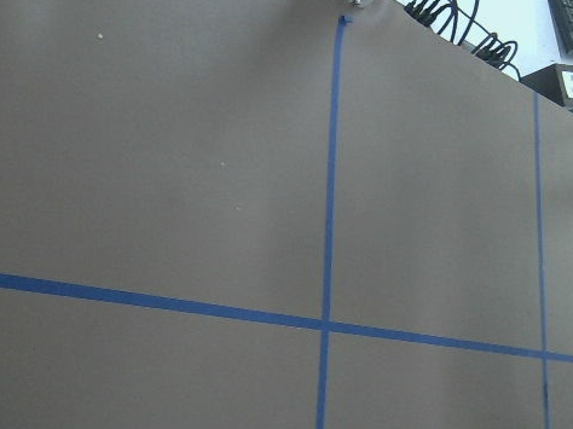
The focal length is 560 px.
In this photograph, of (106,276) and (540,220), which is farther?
(540,220)

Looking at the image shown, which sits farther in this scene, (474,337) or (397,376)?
(474,337)

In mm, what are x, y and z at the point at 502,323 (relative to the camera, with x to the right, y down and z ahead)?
(269, 136, 704)

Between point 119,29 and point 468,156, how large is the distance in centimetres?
45.9

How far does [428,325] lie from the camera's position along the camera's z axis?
2.060ft

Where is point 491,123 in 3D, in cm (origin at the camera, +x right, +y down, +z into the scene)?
(27.6, -12.2, 77.5)

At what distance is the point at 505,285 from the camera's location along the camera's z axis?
72.4cm

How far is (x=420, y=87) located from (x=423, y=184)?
124 millimetres

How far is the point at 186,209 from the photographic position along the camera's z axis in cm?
48.3

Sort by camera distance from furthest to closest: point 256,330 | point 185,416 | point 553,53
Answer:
1. point 553,53
2. point 256,330
3. point 185,416

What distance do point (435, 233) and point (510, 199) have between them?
0.548 feet

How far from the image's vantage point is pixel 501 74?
812 mm

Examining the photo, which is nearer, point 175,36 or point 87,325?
point 87,325

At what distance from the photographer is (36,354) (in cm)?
39.0

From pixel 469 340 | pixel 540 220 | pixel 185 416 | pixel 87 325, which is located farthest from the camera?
pixel 540 220

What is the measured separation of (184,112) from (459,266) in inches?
14.97

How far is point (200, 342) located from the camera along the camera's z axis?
0.47 metres

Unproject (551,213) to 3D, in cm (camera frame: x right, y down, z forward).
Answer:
(38.0, -0.1, 82.0)

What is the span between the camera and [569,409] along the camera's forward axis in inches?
29.69

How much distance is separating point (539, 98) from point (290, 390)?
61.4 cm

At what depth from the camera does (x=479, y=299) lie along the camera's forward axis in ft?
2.26

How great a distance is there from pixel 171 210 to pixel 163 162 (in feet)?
0.14

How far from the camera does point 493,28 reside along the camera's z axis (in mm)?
1016
